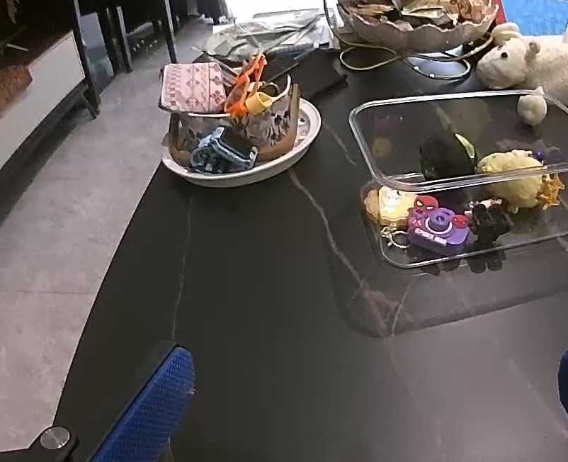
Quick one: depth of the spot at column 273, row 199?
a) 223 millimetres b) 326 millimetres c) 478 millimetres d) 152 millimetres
c
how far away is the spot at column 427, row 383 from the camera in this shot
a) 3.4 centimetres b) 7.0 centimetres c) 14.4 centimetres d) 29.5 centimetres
d
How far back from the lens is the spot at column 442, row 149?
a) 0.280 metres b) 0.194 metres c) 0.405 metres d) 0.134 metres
c
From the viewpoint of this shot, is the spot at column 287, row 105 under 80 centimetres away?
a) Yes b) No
a
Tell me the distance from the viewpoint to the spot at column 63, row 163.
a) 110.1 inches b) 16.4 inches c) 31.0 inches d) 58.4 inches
d
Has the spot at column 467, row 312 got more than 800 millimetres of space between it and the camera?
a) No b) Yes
a
